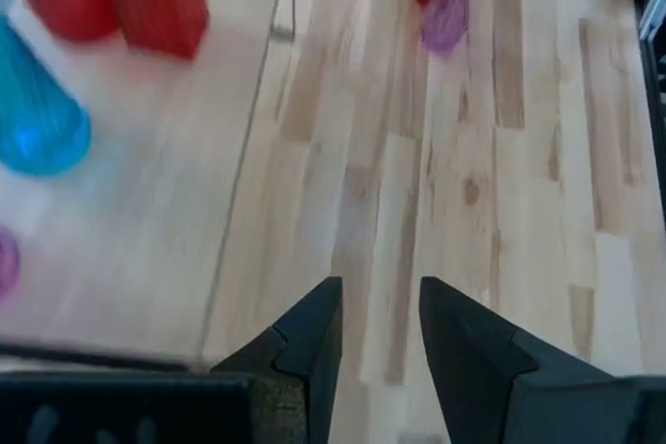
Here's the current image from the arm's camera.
Tapping the teal bottle-shaped vase at (17, 115) on its left side as the camera sees it: will that move the teal bottle-shaped vase at (17, 115) away from the red vase at (163, 24)? No.
Seen from the wrist camera, if the arm fetches the red vase at (163, 24) and brings it back to the gripper's starting point, is the trip out a move to the left? Yes.
